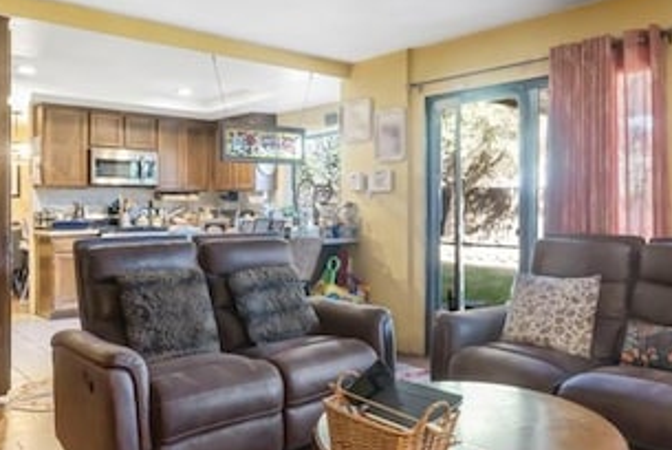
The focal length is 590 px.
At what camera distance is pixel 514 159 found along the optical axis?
448cm

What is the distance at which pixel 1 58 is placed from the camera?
3789 mm

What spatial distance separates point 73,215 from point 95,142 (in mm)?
932

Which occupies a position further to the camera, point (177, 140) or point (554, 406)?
point (177, 140)

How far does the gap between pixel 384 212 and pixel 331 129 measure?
2.14 meters

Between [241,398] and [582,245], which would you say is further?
[582,245]

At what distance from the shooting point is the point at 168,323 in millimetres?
2992

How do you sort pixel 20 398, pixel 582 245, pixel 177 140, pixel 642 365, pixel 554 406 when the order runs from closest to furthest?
pixel 554 406
pixel 642 365
pixel 582 245
pixel 20 398
pixel 177 140

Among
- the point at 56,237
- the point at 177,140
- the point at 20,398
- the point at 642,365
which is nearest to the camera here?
the point at 642,365

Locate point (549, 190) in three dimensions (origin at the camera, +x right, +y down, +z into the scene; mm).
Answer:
(1444, -234, 3893)

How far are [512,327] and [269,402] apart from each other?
4.42 feet

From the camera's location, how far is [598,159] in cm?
362

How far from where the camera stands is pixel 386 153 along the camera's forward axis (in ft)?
17.1

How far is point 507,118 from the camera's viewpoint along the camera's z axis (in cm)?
452

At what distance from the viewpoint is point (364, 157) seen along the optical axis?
18.0 ft

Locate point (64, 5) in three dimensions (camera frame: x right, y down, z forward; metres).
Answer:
(-1.78, -1.46, 3.99)

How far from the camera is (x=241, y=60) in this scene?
5.09 metres

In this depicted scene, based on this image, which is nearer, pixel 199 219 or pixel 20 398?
pixel 20 398

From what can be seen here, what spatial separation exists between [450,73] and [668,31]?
1717 millimetres

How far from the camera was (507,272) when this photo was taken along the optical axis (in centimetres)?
467

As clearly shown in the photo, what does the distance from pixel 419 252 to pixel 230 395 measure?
8.75 feet

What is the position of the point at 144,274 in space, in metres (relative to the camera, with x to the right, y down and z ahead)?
(-0.95, 0.24, 3.06)

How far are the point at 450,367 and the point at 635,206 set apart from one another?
1.53 meters
